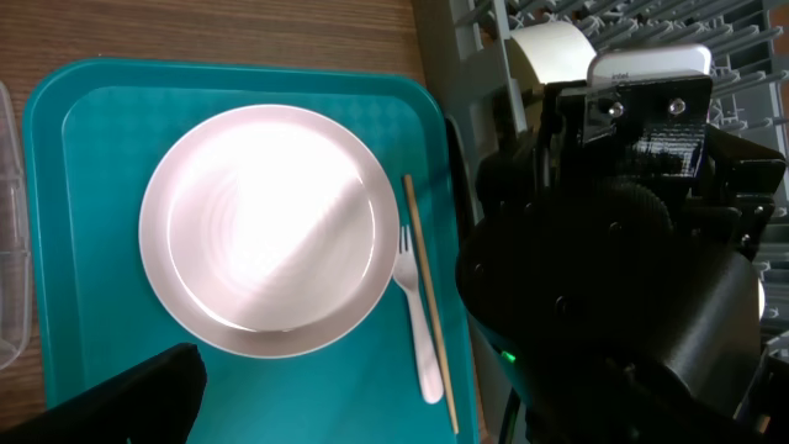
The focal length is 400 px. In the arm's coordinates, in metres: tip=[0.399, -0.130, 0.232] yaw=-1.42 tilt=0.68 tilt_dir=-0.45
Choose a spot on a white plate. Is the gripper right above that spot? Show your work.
White plate: pixel (269, 222)
Going straight down, the gripper lands at: (267, 292)
Error right in the picture ~ 0.000 m
Error up in the picture ~ 0.054 m
Picture right, in the arm's axes = (cos(yaw), sin(yaw)) = (cos(-1.42), sin(-1.42)) = (0.150, -0.989)
Picture up, in the arm's axes = (-sin(yaw), cos(yaw)) = (0.989, 0.150)
Move = error right * picture right + error up * picture up = 0.000 * (0.150, -0.989) + 0.054 * (0.989, 0.150) = (0.053, 0.008) m
Goal = tip + move = (0.399, -0.130) + (0.053, 0.008) = (0.452, -0.122) m
Length of the move = sqrt(0.053**2 + 0.008**2) = 0.054 m
Lined up (within 0.02 m)? 0.054 >= 0.02, so no
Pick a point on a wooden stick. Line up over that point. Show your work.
Wooden stick: pixel (407, 179)
Going straight down, the gripper lands at: (267, 292)
Error right in the picture ~ 0.115 m
Error up in the picture ~ 0.097 m
Picture right, in the arm's axes = (cos(yaw), sin(yaw)) = (cos(-1.42), sin(-1.42)) = (0.150, -0.989)
Picture up, in the arm's axes = (-sin(yaw), cos(yaw)) = (0.989, 0.150)
Move = error right * picture right + error up * picture up = 0.115 * (0.150, -0.989) + 0.097 * (0.989, 0.150) = (0.113, -0.099) m
Goal = tip + move = (0.399, -0.130) + (0.113, -0.099) = (0.512, -0.229) m
Length of the move = sqrt(0.113**2 + (-0.099)**2) = 0.150 m
Lined up already (within 0.02 m)? 0.150 >= 0.02, so no
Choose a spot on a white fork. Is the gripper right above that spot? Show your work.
White fork: pixel (407, 273)
Going straight down, the gripper lands at: (267, 292)
Error right in the picture ~ 0.116 m
Error up in the picture ~ 0.015 m
Picture right, in the arm's axes = (cos(yaw), sin(yaw)) = (cos(-1.42), sin(-1.42)) = (0.150, -0.989)
Picture up, in the arm's axes = (-sin(yaw), cos(yaw)) = (0.989, 0.150)
Move = error right * picture right + error up * picture up = 0.116 * (0.150, -0.989) + 0.015 * (0.989, 0.150) = (0.032, -0.112) m
Goal = tip + move = (0.399, -0.130) + (0.032, -0.112) = (0.431, -0.242) m
Length of the move = sqrt(0.032**2 + (-0.112)**2) = 0.116 m
Lined up (within 0.02 m)? 0.116 >= 0.02, so no
